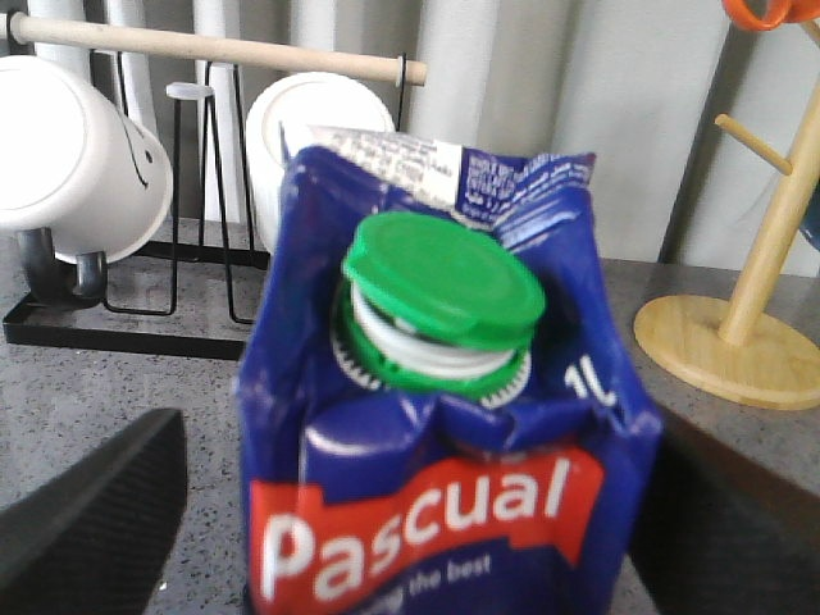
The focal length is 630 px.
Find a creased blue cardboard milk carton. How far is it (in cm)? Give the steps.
Pixel: (442, 450)
Opposite edges: (240, 372), (634, 372)
Size in the image = 634 - 240 = 394 px
Actual size ≈ 4.8 cm
Distance from the camera = focal length × actual size / size in the image = 630 × 4.8 / 394 = 7.7 cm
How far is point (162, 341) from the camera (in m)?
0.381
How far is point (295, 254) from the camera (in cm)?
8.3
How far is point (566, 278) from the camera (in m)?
0.089
